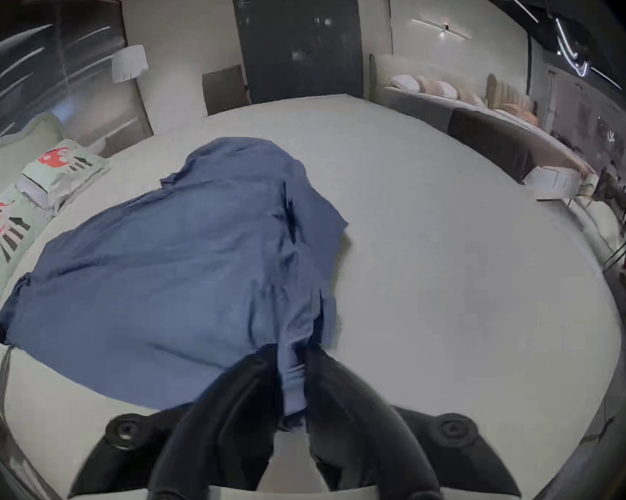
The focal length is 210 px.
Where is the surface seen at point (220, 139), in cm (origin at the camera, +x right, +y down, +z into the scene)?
(-17.2, -21.2, 34.5)

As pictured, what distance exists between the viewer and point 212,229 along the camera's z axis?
0.626 feet

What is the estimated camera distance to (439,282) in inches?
5.87

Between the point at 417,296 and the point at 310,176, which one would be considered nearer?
the point at 417,296

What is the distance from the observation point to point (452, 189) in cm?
24.7

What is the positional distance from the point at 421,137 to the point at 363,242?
398 millimetres

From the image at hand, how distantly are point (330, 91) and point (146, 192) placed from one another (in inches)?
109.87

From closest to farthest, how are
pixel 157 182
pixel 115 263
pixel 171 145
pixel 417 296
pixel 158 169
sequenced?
pixel 417 296
pixel 115 263
pixel 157 182
pixel 158 169
pixel 171 145

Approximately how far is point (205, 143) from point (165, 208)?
348 millimetres

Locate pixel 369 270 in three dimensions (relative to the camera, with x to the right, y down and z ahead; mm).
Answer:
(44, 16, 161)

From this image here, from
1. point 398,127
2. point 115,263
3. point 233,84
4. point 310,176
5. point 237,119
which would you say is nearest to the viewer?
point 115,263

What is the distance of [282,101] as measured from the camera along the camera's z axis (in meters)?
0.960

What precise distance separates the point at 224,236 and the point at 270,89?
9.005 ft

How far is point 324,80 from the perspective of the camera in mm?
2107

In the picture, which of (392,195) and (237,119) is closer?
(392,195)

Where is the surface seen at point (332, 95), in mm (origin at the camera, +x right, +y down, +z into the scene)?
(125, -885, 1012)

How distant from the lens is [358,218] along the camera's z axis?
0.207m

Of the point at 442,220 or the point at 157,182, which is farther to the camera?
the point at 157,182

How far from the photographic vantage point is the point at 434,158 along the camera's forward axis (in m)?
0.323

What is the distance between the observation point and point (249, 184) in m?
0.243

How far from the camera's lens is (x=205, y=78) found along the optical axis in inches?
51.35

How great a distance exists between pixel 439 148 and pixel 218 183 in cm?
42.2

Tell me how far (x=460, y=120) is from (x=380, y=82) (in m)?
1.427
